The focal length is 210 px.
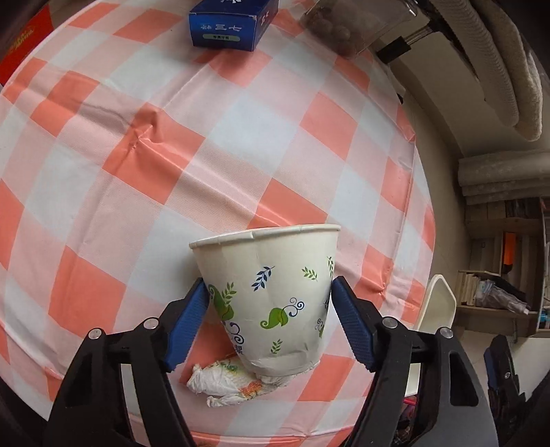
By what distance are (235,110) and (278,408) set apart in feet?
0.853

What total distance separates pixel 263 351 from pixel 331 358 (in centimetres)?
11.6

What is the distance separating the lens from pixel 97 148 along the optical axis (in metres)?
0.101

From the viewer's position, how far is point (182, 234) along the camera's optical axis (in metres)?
0.126

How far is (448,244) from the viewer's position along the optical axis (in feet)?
2.847

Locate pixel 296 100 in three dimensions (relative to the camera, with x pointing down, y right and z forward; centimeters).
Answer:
(-11.4, 2.4, 16.5)

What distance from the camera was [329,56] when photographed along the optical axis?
188 millimetres

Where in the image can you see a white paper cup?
[271, 292]

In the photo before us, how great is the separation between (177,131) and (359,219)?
0.170 m

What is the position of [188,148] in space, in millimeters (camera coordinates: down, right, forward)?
(-53, -55, 128)

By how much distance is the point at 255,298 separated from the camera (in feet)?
0.294

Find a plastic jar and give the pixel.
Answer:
(343, 24)

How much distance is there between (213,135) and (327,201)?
0.341 ft

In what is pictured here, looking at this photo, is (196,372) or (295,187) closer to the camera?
(196,372)

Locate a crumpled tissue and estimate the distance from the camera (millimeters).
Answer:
(223, 382), 102 millimeters

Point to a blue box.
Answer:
[230, 24]

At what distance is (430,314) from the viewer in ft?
1.216

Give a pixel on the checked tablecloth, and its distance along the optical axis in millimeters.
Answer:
[171, 171], 123 millimeters

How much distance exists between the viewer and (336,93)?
0.185 meters

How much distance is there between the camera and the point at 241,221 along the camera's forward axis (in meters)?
0.141

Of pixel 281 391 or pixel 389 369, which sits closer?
pixel 389 369

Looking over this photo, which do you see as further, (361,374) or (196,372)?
(361,374)
